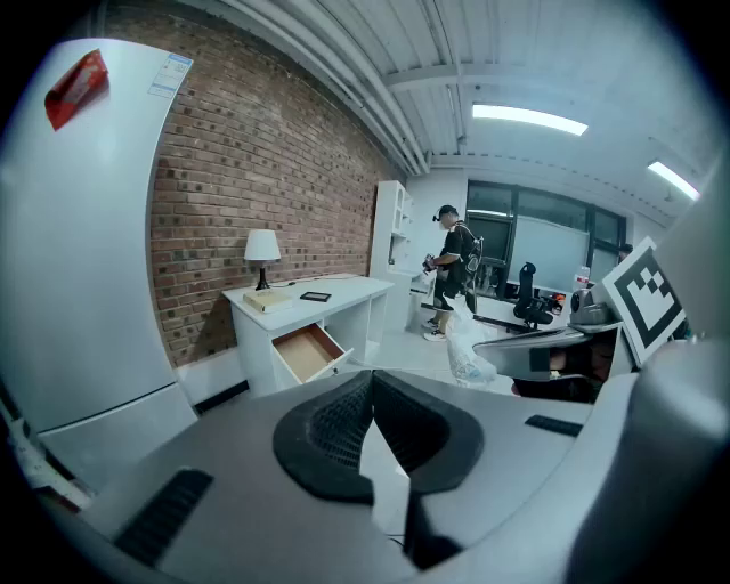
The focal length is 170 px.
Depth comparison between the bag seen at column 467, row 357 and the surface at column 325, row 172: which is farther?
the surface at column 325, row 172
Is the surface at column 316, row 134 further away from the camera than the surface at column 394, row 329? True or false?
false
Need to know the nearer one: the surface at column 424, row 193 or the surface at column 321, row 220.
the surface at column 321, row 220
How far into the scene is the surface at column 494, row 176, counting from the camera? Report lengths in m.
2.34 meters
